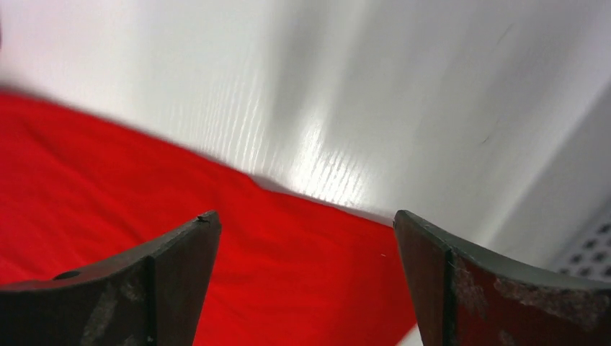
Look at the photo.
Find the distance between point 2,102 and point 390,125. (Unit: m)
0.284 meters.

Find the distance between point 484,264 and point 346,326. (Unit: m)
0.195 meters.

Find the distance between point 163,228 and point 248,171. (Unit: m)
0.094 meters.

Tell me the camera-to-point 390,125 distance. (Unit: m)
0.183 meters.

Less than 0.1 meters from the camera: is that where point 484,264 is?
Yes.

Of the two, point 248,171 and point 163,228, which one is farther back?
Point 163,228.

